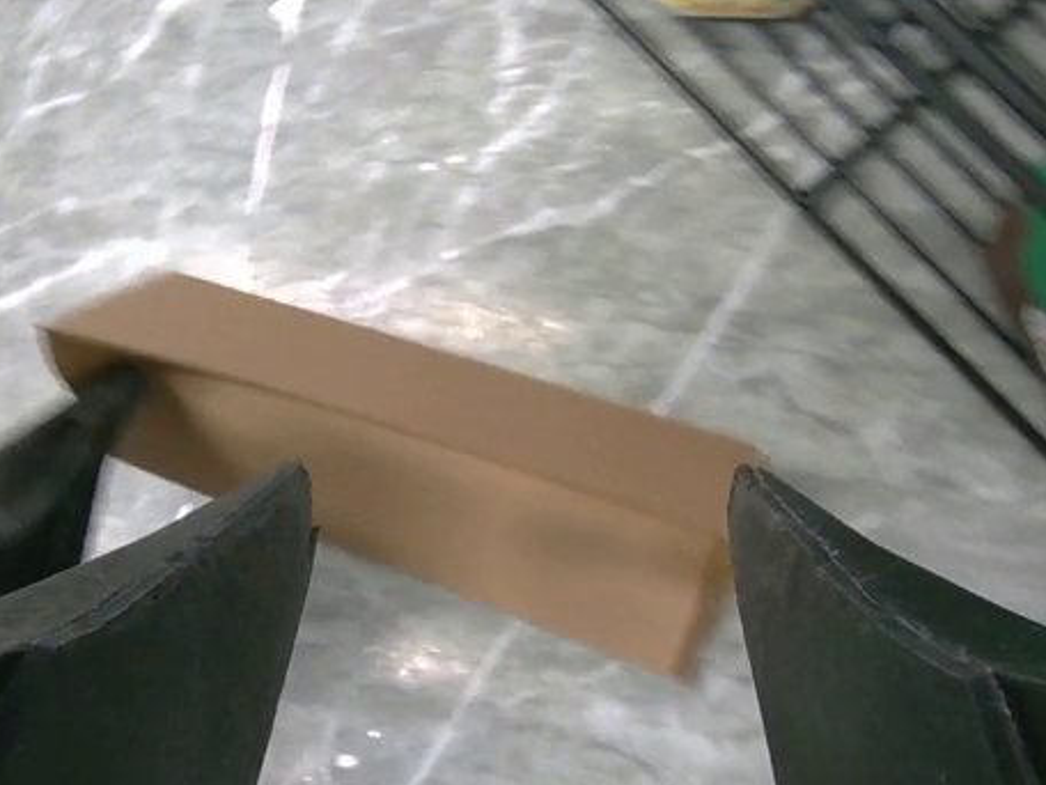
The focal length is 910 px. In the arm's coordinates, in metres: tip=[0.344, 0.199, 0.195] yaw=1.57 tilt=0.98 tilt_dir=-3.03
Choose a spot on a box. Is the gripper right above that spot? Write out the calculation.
Box: at (420, 437)
Going straight down, the gripper lands at: (587, 478)
Offset right in the image ≈ -0.043 m
Offset up in the image ≈ 0.010 m
Image right, in the arm's axes = (cos(yaw), sin(yaw)) = (cos(1.57), sin(1.57)) = (0.001, 1.000)
Image up, in the arm's axes = (-sin(yaw), cos(yaw)) = (-1.000, 0.001)
Move = offset right × image right + offset up × image up = -0.043 × (0.001, 1.000) + 0.010 × (-1.000, 0.001) = (-0.010, -0.043) m
New position = tip + move = (0.344, 0.199) + (-0.010, -0.043) = (0.334, 0.156) m
Distance to move = √((-0.010)² + (-0.043)²) = 0.044 m
Lined up (within 0.02 m)? 0.044 ≥ 0.02, so no
